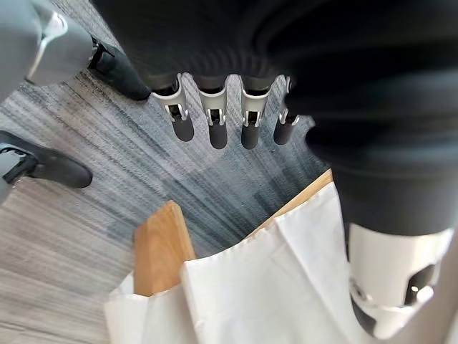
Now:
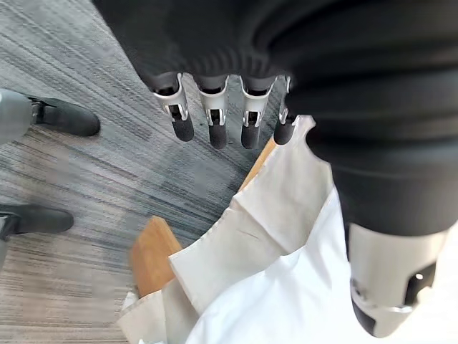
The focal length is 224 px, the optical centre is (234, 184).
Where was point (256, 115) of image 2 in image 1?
on the gripper
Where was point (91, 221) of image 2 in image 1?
[108, 186]
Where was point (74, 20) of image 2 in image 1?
out of view
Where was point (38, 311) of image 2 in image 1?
[24, 259]
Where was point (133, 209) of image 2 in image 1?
[153, 187]
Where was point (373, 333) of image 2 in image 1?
on the gripper
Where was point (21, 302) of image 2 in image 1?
[11, 245]
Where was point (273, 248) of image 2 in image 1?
[310, 296]
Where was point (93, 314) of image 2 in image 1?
[77, 279]
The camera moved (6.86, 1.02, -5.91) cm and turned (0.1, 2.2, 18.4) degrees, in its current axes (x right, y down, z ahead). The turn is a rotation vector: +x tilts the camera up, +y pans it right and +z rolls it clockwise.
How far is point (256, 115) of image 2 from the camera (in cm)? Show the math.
In image 1: it moves with the camera, so can't triangulate
Depth ≈ 14.2 cm
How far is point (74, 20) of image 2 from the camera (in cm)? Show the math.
In image 1: out of view, so can't triangulate
Depth ≈ 44.9 cm
